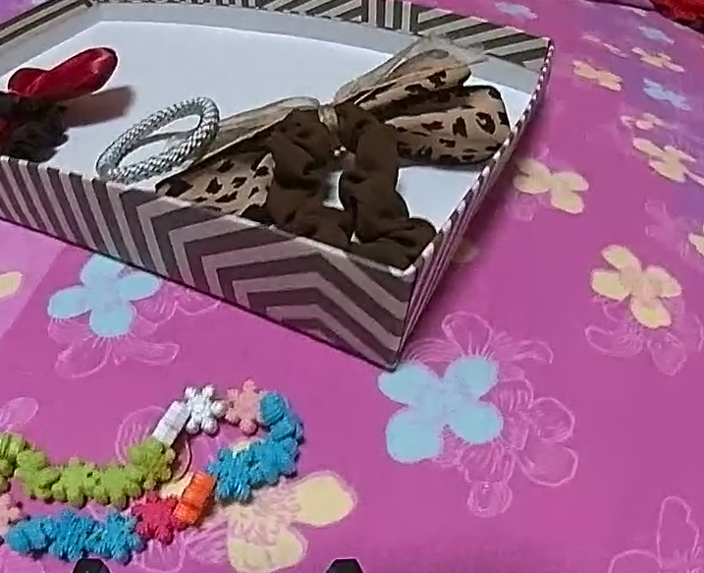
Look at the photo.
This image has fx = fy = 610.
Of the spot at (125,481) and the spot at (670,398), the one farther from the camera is the spot at (670,398).
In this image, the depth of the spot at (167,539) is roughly 5.1 in.
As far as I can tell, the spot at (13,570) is 4.7 in from the camera.
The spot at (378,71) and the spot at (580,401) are 5.8 in apart.
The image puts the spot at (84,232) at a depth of 7.8 in.
